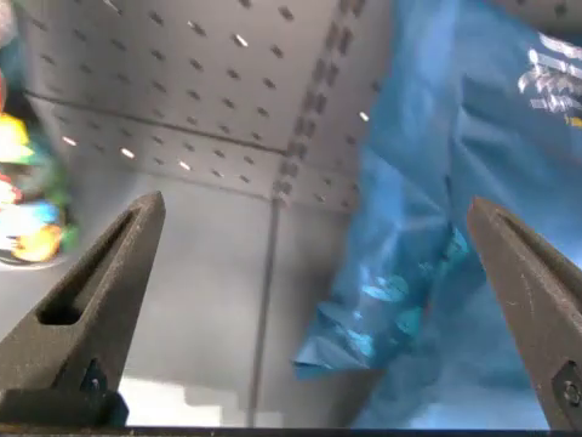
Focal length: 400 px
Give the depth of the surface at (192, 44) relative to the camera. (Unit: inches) Around 9.0 inches.
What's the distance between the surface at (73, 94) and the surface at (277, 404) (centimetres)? I'd say 25.4 centimetres.
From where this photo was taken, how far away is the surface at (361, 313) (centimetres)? 22.6 centimetres.
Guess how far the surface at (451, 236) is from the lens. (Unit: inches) Its depth is about 7.2 inches.
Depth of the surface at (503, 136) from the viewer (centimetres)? It's 16.5 centimetres away.
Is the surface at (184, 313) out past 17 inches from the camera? No.
